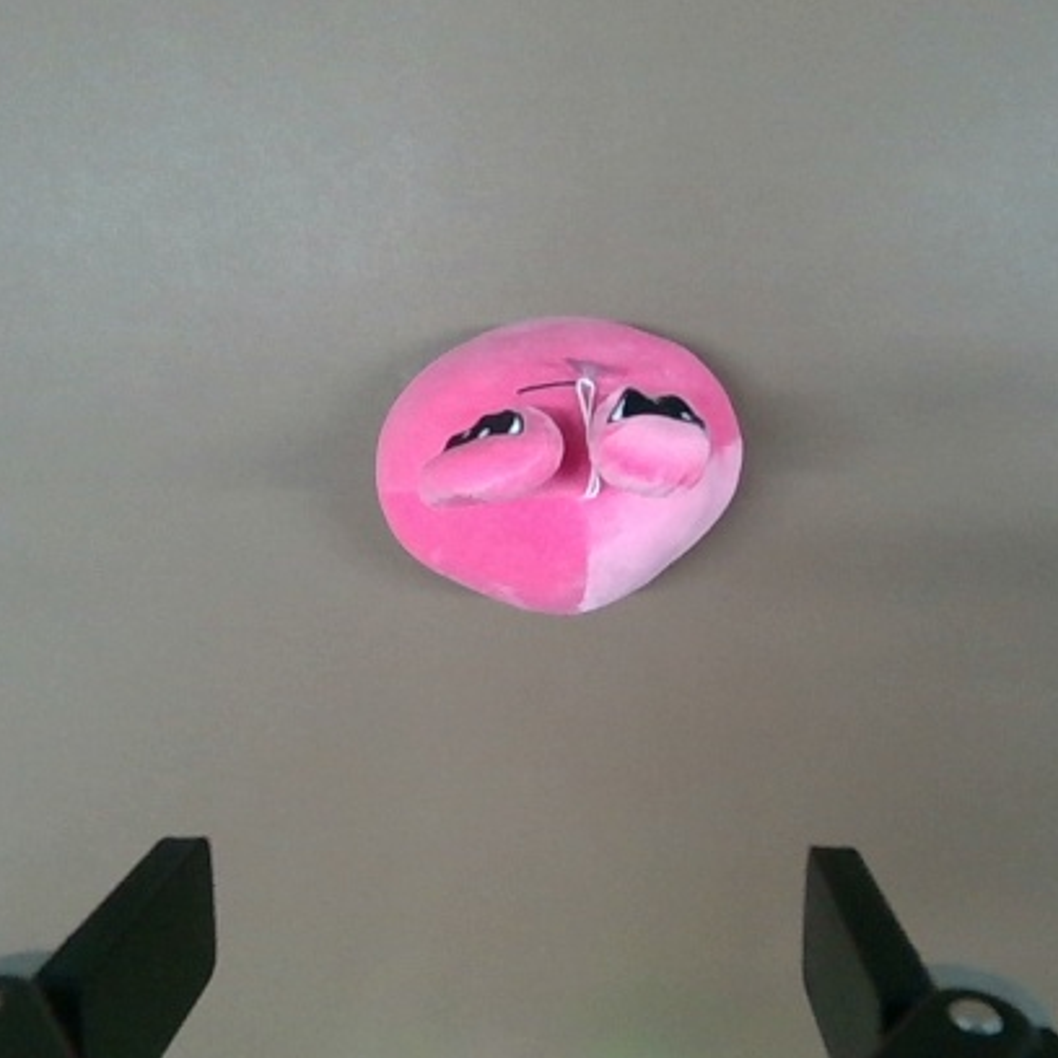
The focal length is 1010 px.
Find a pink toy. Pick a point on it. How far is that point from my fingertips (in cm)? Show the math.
Where the fingertips would meet: at (509, 909), depth ≈ 16.4 cm
Pink toy: at (556, 455), depth ≈ 40.5 cm
Ahead = object depth − fingertip depth = 40.5 − 16.4 = 24.1 cm
Right of the fingertips ≈ 0.4 cm
Down from the fingertips ≈ -9.2 cm
Straight-line distance = √(ahead² + right² + down²) = √(24.1² + 0.4² + (-9.2)²) = 25.8 cm
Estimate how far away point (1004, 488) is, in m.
0.58
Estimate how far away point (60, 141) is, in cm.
54.9
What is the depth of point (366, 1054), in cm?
68.6
